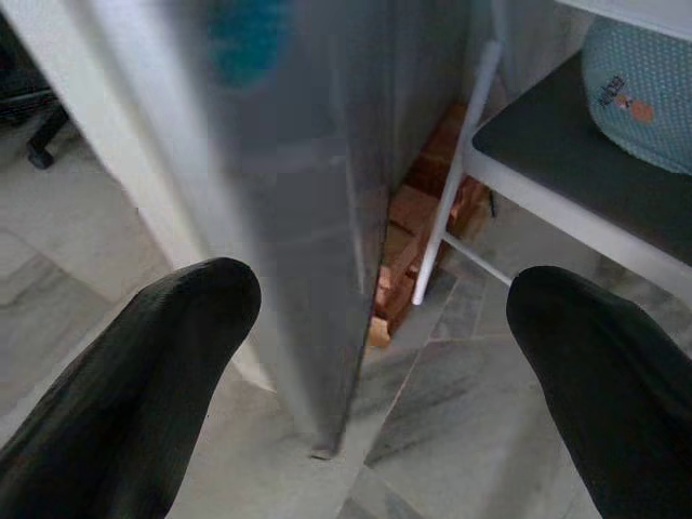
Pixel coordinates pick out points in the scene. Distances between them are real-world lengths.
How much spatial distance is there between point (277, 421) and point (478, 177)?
52.1 cm

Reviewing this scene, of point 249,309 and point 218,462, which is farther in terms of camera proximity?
point 218,462

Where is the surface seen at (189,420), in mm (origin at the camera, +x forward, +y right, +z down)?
(75, -27, 27)

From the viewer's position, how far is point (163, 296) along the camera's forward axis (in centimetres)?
7.3

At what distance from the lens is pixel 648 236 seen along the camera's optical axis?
471 millimetres

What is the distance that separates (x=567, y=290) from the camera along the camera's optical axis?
0.083 metres

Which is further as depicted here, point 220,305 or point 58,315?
point 58,315

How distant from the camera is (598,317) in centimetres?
7.2

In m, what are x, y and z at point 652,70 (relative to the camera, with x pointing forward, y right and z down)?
(0.431, 0.298, -0.185)

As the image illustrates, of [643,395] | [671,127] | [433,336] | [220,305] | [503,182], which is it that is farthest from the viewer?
[433,336]

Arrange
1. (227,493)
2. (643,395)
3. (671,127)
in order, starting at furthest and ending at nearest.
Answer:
(227,493), (671,127), (643,395)

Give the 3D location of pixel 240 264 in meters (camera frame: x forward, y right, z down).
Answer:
(0.100, -0.025, 0.001)

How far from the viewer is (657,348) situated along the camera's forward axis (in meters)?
0.064

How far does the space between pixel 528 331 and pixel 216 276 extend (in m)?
0.066

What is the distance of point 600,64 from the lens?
46.8cm

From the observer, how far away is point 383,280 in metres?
0.761

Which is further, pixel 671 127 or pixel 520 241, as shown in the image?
pixel 520 241

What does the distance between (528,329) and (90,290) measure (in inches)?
42.19

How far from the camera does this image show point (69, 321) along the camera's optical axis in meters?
0.924

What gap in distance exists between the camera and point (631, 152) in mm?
529

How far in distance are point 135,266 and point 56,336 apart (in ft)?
0.687

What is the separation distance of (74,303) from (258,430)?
524 millimetres

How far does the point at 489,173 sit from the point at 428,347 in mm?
372
